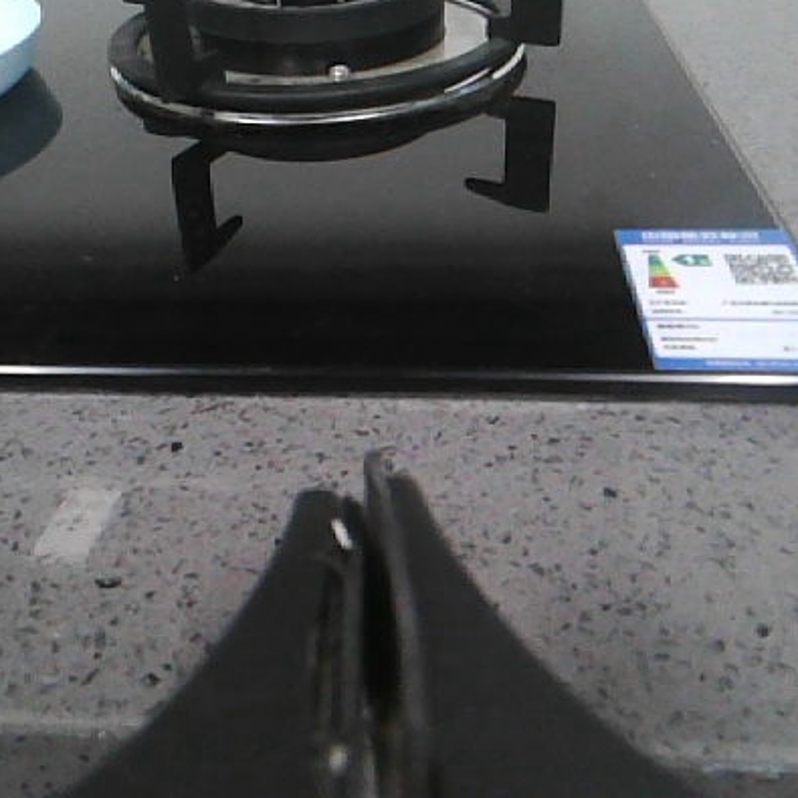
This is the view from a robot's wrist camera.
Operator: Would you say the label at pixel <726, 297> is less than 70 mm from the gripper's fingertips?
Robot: no
